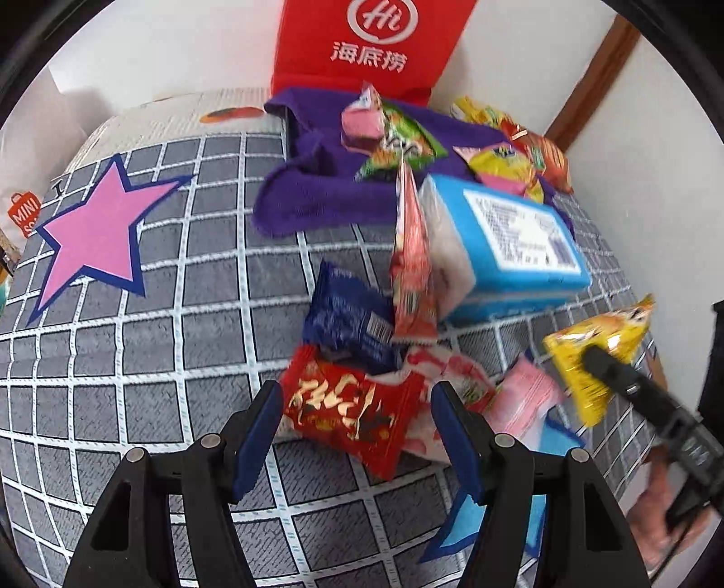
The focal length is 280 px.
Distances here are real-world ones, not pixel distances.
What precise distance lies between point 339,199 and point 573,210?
0.487 m

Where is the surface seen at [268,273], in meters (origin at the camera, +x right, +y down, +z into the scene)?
(-0.055, -0.025, 0.167)

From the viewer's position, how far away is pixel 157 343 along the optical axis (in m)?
0.128

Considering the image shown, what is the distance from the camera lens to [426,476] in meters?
0.129

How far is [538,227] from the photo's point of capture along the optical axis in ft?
0.579

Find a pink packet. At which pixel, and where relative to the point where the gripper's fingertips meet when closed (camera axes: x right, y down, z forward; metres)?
(525, 398), offset (0.110, 0.021, 0.022)

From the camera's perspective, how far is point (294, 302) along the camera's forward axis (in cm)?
16.3

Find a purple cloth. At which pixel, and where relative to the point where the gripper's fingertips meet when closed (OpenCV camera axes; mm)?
(326, 190), offset (-19, -115, 38)

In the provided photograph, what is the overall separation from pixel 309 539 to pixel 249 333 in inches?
4.54

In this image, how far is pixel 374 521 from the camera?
0.112m

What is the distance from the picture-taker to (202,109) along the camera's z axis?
9.83 inches

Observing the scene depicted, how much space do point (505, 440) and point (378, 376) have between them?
0.072m

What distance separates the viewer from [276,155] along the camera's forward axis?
22.2 centimetres

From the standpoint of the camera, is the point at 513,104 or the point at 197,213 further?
the point at 513,104

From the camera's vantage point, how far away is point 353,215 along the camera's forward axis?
19.2cm

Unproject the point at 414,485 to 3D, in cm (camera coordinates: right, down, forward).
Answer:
(3.1, 9.1, 12.6)

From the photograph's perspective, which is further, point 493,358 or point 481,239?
point 493,358

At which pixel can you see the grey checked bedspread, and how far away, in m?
(180, 316), 0.139 m

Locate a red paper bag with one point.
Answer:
[366,40]

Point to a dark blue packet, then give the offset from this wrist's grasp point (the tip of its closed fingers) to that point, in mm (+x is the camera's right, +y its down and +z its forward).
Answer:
(348,316), offset (-4, -33, 14)

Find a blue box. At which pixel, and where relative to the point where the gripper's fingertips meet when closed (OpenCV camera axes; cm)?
[511, 244], offset (10.0, -7.9, 2.5)

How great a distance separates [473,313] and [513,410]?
7.0 centimetres
